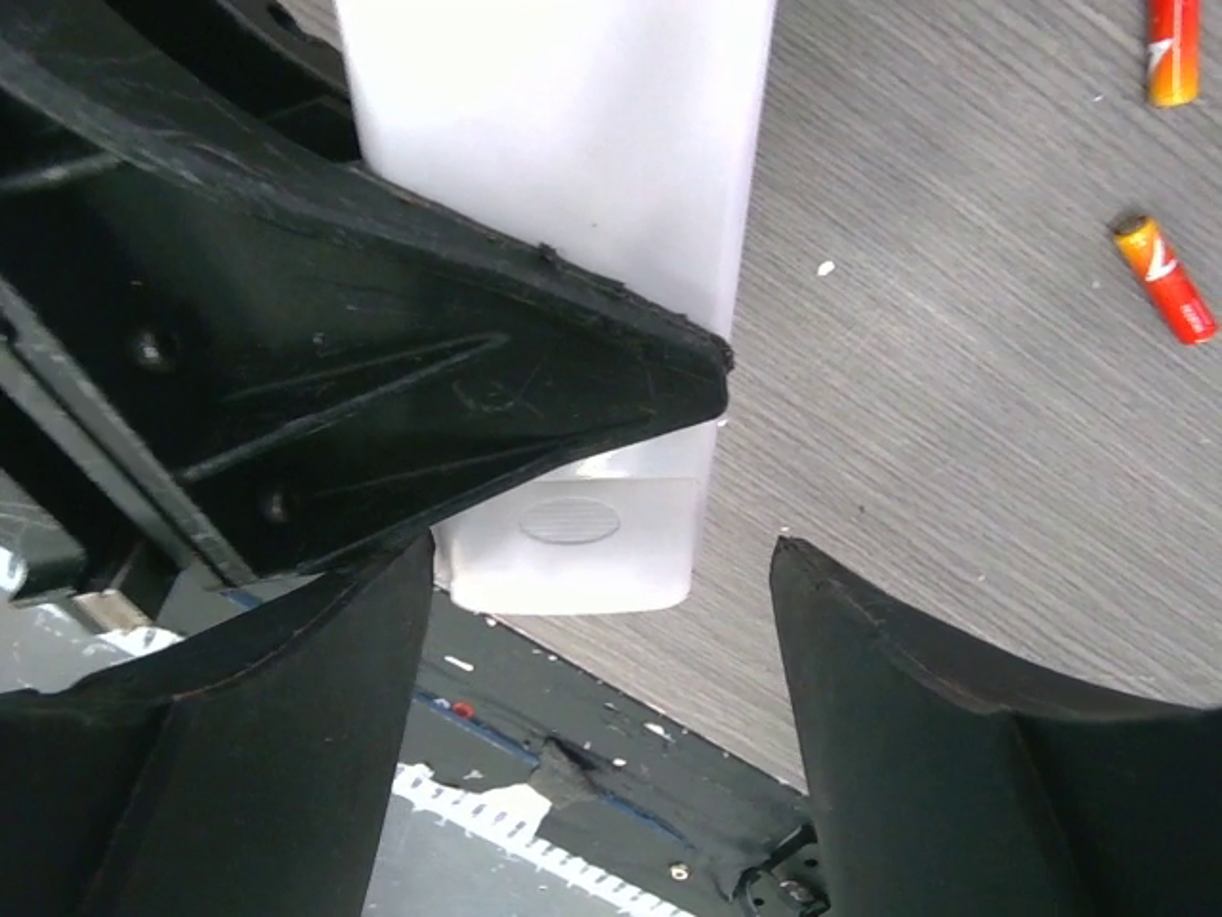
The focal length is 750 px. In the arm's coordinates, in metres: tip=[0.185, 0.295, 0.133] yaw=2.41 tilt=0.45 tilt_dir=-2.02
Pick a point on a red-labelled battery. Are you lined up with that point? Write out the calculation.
Red-labelled battery: at (1142, 247)
Spot straight below the gripper: (600, 548)
Offset right in the picture ≈ 0.140 m
Offset up in the picture ≈ 0.046 m
Picture right, in the arm's axes = (cos(yaw), sin(yaw)) = (cos(2.41), sin(2.41)) = (-0.744, 0.668)
Picture up, in the arm's axes = (-sin(yaw), cos(yaw)) = (-0.668, -0.744)
Move = offset right × picture right + offset up × picture up = 0.140 × (-0.744, 0.668) + 0.046 × (-0.668, -0.744) = (-0.135, 0.059) m
Target = tip + move = (0.185, 0.295) + (-0.135, 0.059) = (0.050, 0.354) m
Length of the move = √((-0.135)² + 0.059²) = 0.147 m
Lined up (within 0.02 m)? 0.147 ≥ 0.02, so no
